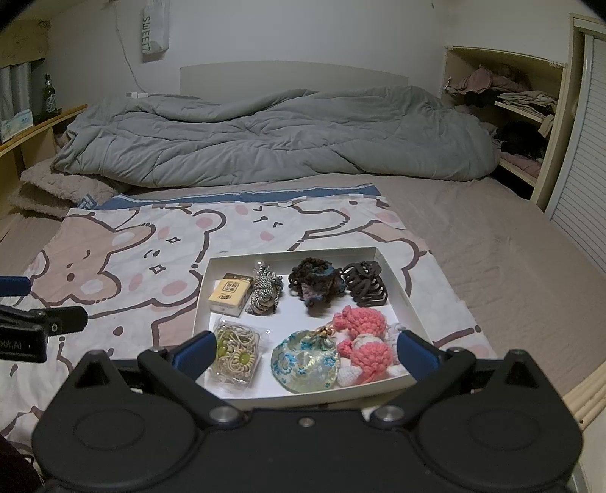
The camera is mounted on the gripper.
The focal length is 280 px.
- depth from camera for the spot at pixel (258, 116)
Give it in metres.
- 1.066 metres.
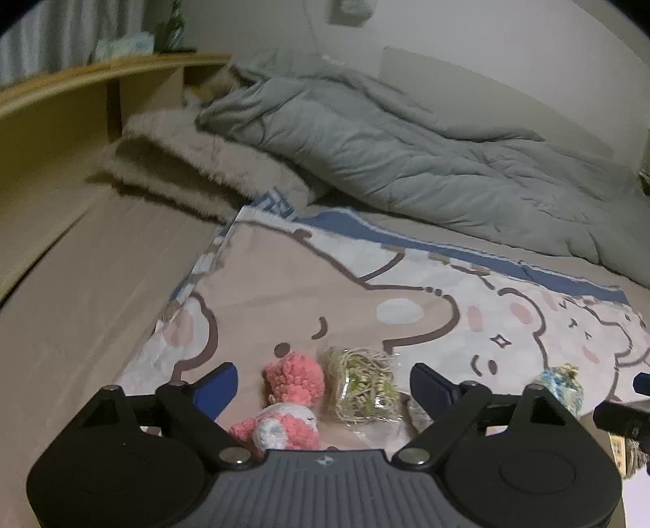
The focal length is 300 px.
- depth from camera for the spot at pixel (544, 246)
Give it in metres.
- 0.622 metres.
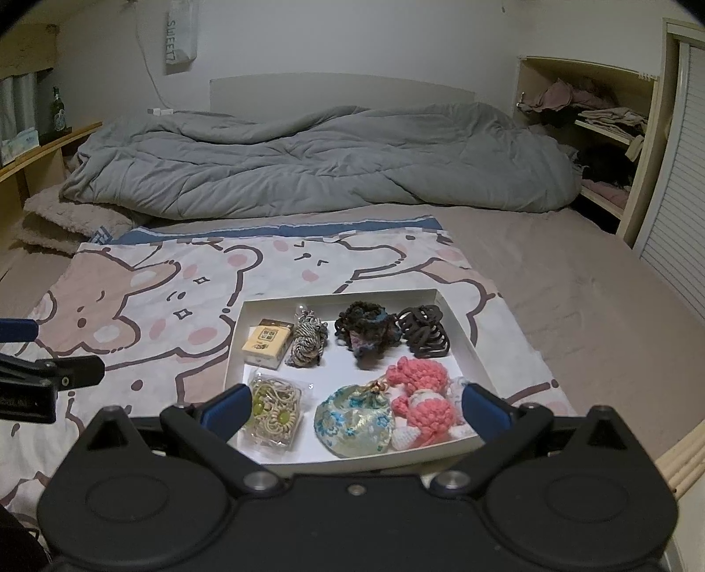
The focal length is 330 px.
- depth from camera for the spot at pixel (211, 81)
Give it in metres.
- 1.035 metres.
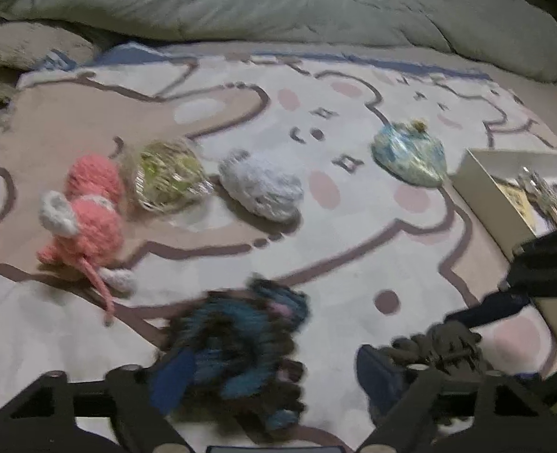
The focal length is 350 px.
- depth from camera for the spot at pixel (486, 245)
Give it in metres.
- 0.314 metres.
